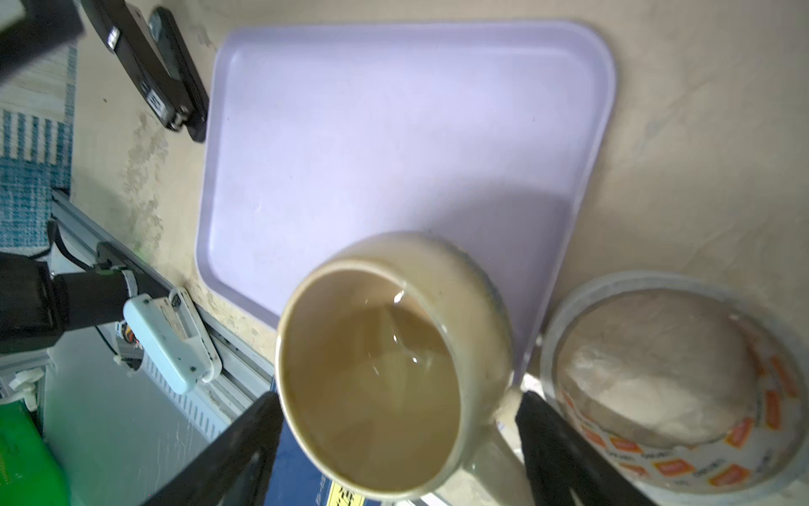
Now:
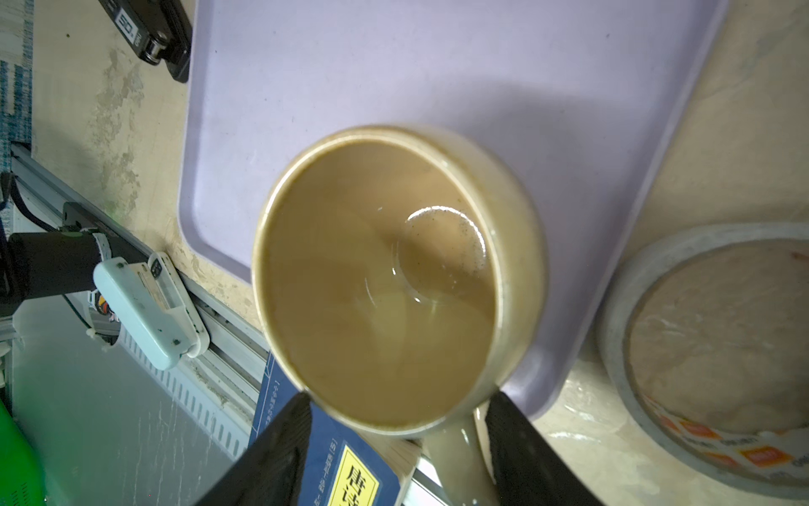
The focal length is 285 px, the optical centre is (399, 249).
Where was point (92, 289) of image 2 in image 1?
[121, 320]
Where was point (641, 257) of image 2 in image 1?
[568, 298]
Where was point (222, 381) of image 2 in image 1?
[232, 404]
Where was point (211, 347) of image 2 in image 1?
[223, 372]
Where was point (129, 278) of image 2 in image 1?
[153, 312]
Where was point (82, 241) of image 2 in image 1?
[113, 279]
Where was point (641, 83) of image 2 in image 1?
[561, 156]
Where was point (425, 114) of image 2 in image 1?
[397, 175]
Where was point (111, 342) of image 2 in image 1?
[135, 367]
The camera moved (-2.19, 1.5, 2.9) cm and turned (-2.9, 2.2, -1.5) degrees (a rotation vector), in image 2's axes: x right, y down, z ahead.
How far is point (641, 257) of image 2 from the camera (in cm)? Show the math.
Match in image 1: (568, 298)
Lens distortion: small
Corrected for the turn = (568, 298) rotated by (2.9, -2.2, 1.5) degrees = (551, 287)
Parallax in x = 551 - 641 = -90 px
Pixels from centre = 551 - 399 = 152 px
Depth = (focal length * move right - pixels from centre * move ahead) / parallax = (285 * (-2.19) - 152 * 2.9) / (-90) = (-624.15 - 440.8) / (-90) = -1064.95 / (-90) = 11.8 cm
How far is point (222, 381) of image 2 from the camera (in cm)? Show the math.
Match in image 1: (232, 404)
Lens distortion: small, but non-square pixels can throw off triangulation
Depth by eye: about 26.0 cm
